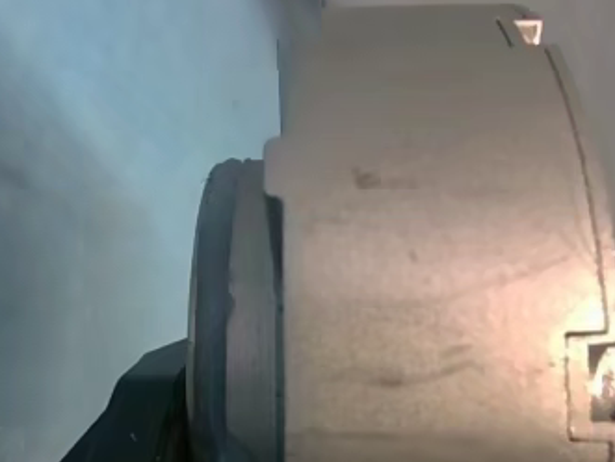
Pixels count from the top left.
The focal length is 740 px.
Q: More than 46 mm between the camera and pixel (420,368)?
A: Yes
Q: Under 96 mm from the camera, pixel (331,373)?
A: Yes
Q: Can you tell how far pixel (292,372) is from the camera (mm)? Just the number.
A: 62
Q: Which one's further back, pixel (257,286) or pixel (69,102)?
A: pixel (69,102)
